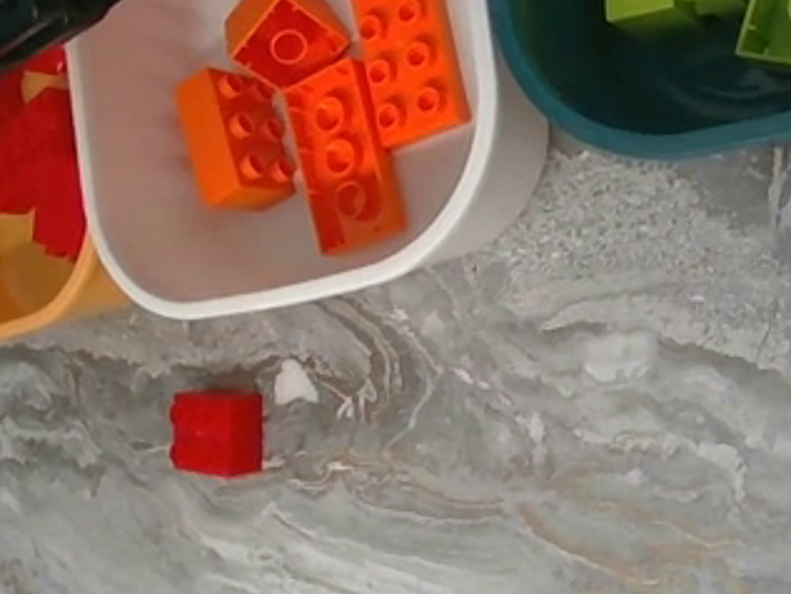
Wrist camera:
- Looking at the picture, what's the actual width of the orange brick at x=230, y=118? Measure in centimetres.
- About 3.6 cm across.
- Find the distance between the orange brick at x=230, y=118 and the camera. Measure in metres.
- I'd say 0.351 m.
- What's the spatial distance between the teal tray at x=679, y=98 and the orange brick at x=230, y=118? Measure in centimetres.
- roughly 15.6 cm
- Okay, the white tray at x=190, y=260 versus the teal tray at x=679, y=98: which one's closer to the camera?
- The teal tray, I think.
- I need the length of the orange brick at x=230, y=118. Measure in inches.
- Maybe 2.0 in.
